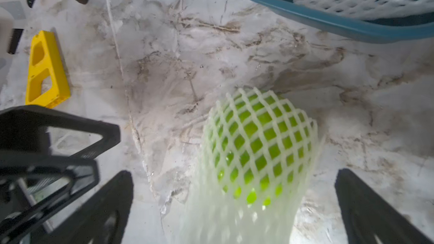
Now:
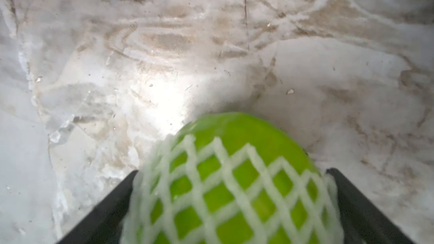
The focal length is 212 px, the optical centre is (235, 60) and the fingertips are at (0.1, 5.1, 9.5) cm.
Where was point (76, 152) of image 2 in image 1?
[176, 217]
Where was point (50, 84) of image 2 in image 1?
[157, 175]
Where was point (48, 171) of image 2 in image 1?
[162, 237]
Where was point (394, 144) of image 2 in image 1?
[362, 144]
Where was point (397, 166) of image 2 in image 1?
[374, 160]
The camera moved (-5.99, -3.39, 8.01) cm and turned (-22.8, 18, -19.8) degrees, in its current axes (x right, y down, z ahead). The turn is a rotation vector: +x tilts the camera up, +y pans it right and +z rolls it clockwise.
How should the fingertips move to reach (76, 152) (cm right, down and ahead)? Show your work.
Match in image 1: (176, 217)
Lens distortion: small, but non-square pixels can throw off triangulation
Depth ≈ 13.7 cm
Right of the camera ≈ -10.3 cm
Down from the camera ≈ 5.6 cm
Offset = (right, down, depth) - fingertips = (-10.3, 5.6, 13.7) - (0.1, 5.1, 9.5) = (-10.4, 0.5, 4.2) cm
Between the fingers? no
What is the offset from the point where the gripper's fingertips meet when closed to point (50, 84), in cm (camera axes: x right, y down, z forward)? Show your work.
Match in image 1: (157, 175)
Lens distortion: small, but non-square pixels can throw off triangulation
Depth ≈ 13.2 cm
Right of the camera = (x - centre x) × depth / focal length = (50 - 235) × 13.2 / 212 = -11.5 cm
Down from the camera = (y - centre y) × depth / focal length = (84 - 60) × 13.2 / 212 = 1.5 cm
Offset = (right, down, depth) - fingertips = (-11.5, 1.5, 13.2) - (0.1, 5.1, 9.5) = (-11.6, -3.6, 3.7) cm
Between the fingers? no
